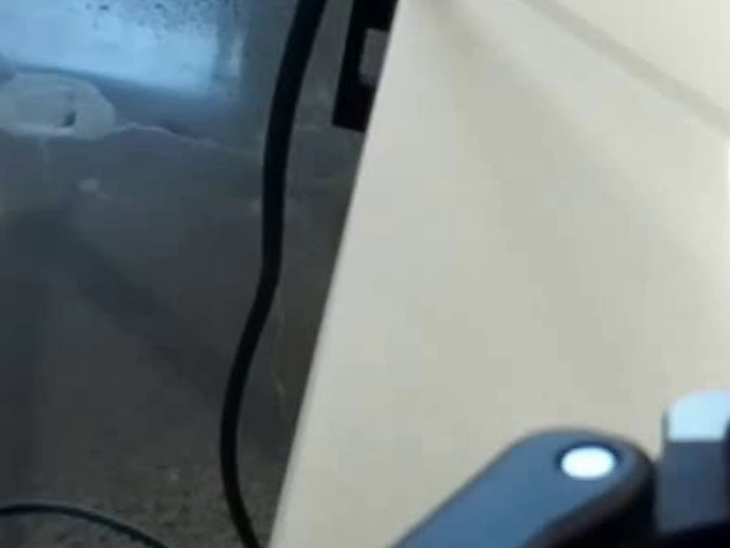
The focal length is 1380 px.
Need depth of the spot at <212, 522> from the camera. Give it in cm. The camera is 116.6 cm from the spot at <212, 522>.
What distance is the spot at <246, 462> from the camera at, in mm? Approximately 1226 mm.
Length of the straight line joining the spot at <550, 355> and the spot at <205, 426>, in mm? About 1001 mm, straight-line.
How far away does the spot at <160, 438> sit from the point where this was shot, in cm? 121.7 cm, roughly.
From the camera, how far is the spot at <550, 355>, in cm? Roughly 25.1 cm from the viewpoint.
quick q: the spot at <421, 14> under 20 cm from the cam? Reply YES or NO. NO
